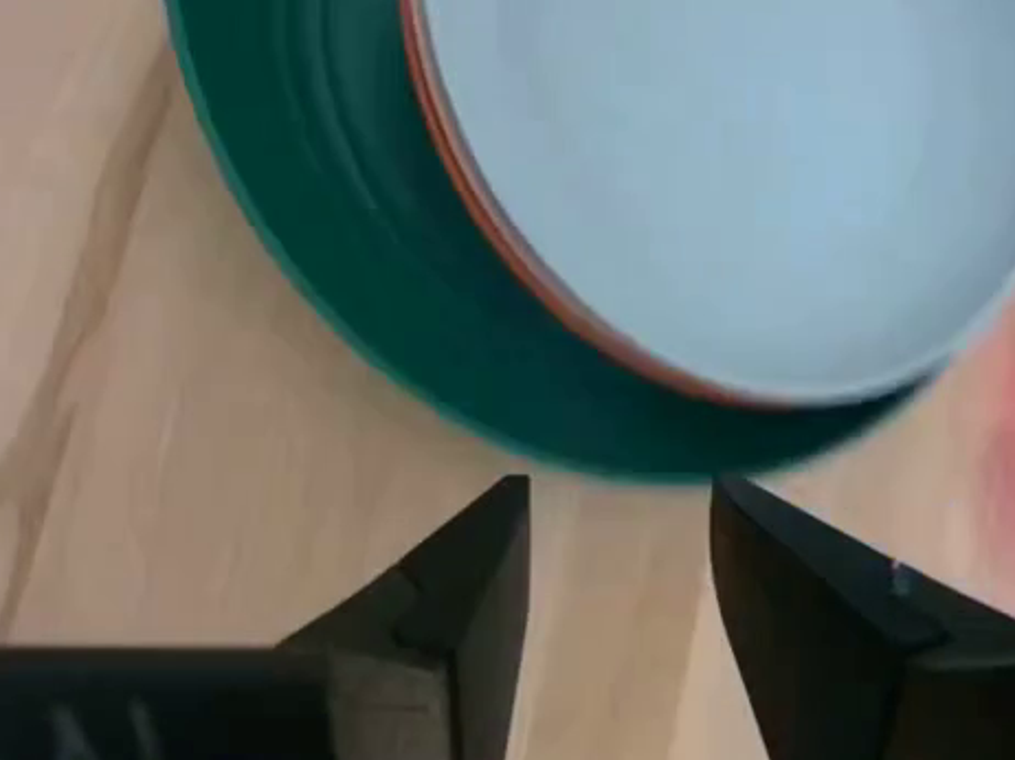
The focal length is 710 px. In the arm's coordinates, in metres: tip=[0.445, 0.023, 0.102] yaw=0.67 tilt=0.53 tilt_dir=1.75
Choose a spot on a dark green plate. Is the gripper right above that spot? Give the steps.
Dark green plate: pixel (288, 45)
Going straight down, the gripper lands at: (493, 480)
Gap right in the image ≈ -0.056 m
Gap up in the image ≈ 0.102 m
Image right, in the arm's axes = (cos(yaw), sin(yaw)) = (cos(0.67), sin(0.67)) = (0.784, 0.621)
Image up, in the arm's axes = (-sin(yaw), cos(yaw)) = (-0.621, 0.784)
Move = gap right × image right + gap up × image up = -0.056 × (0.784, 0.621) + 0.102 × (-0.621, 0.784) = (-0.107, 0.045) m
New position = tip + move = (0.445, 0.023) + (-0.107, 0.045) = (0.338, 0.068) m
Length of the move = √((-0.107)² + 0.045²) = 0.116 m
Lined up (within 0.02 m)? 0.116 ≥ 0.02, so no
